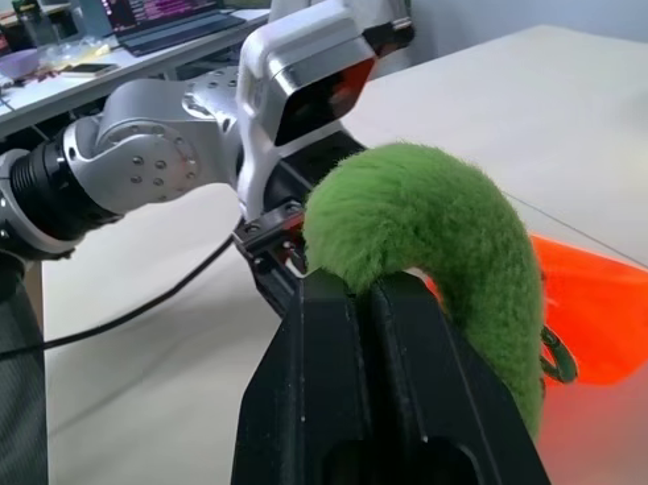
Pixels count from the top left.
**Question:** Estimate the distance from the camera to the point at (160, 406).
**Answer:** ~309 millimetres

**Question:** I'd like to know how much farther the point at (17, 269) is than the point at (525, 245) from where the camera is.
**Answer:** ~205 millimetres

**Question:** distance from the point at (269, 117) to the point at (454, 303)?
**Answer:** ~134 millimetres

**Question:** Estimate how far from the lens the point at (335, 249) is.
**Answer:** ~90 millimetres

